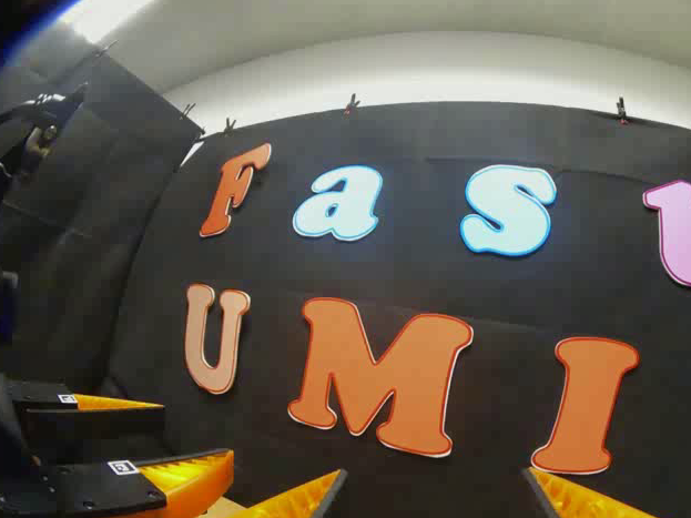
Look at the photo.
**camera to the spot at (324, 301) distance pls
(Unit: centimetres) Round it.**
76cm

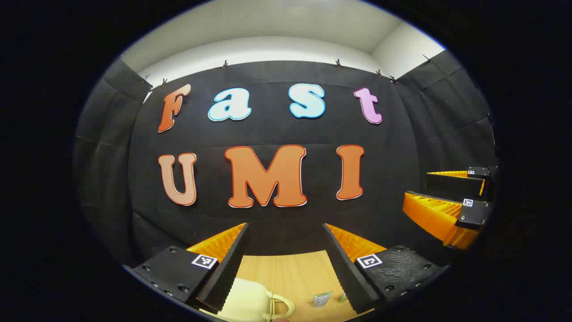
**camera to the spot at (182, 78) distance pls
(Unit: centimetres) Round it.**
64cm

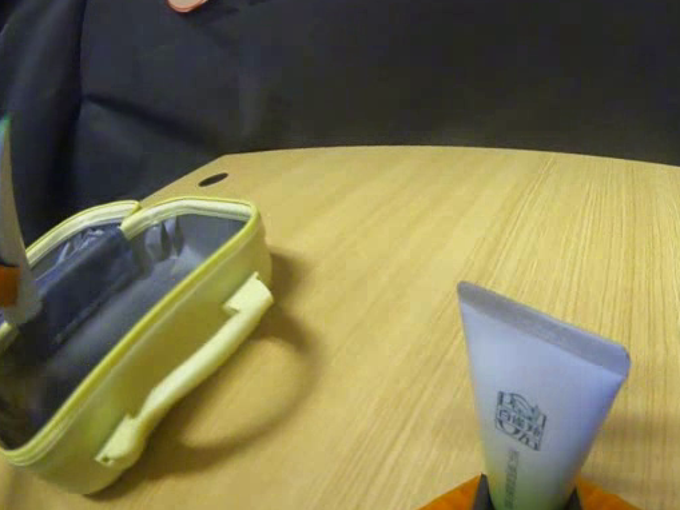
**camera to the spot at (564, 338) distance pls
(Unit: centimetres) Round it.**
7cm

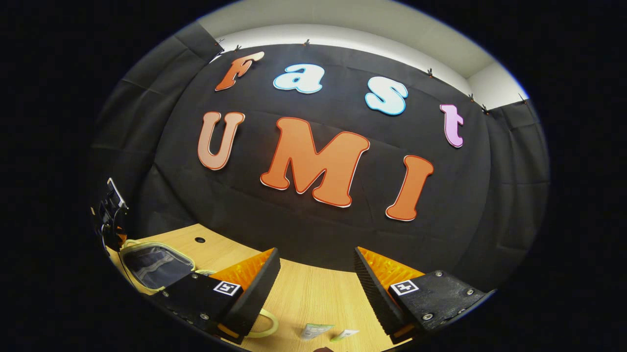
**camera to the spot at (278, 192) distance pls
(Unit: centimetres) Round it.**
60cm

